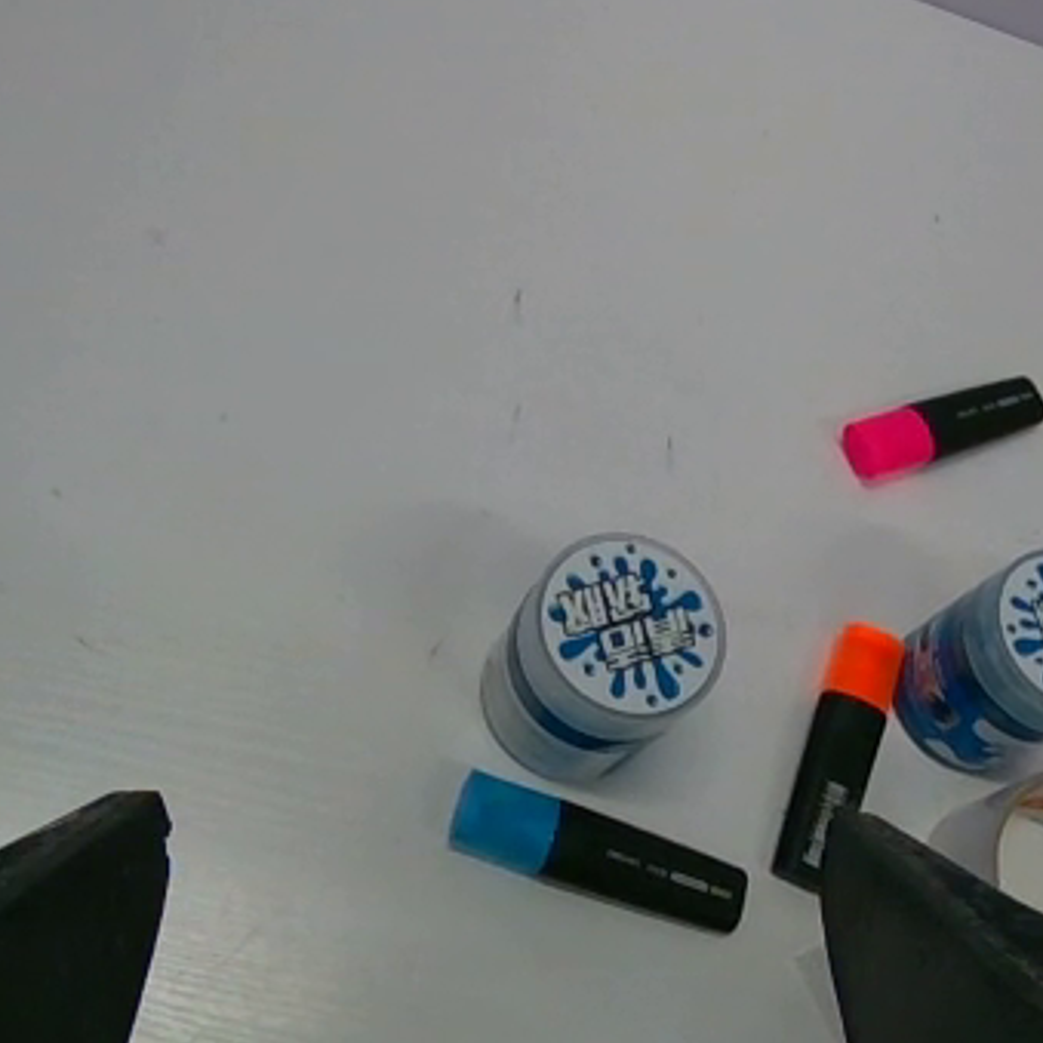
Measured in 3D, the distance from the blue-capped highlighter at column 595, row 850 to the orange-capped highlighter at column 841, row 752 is 4.1 in.
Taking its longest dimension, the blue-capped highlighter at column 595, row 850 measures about 4.1 in.
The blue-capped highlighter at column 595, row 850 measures 1.1 in across.
